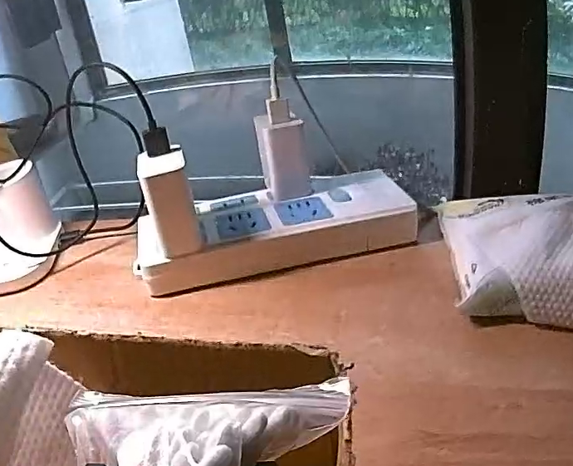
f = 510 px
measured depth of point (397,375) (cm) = 24.5
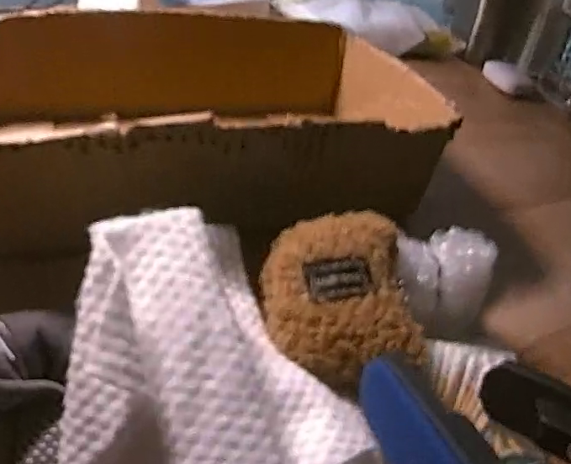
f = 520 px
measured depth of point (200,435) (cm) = 12.1
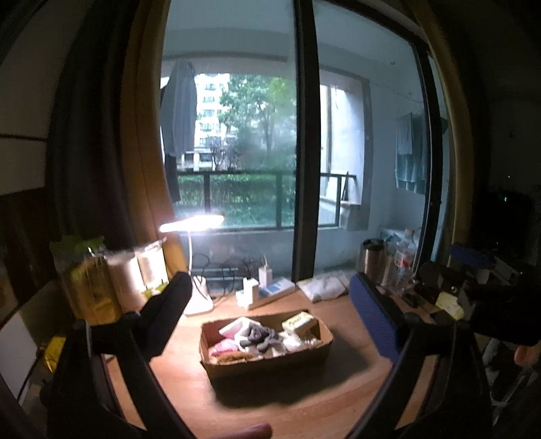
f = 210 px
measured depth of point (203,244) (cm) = 71.6
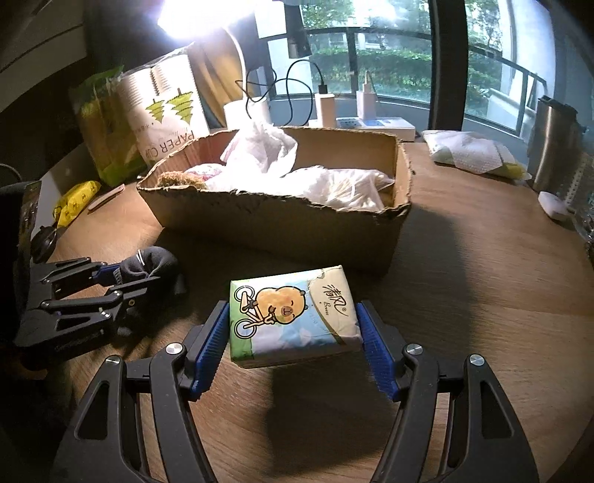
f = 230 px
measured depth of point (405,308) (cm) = 14.6
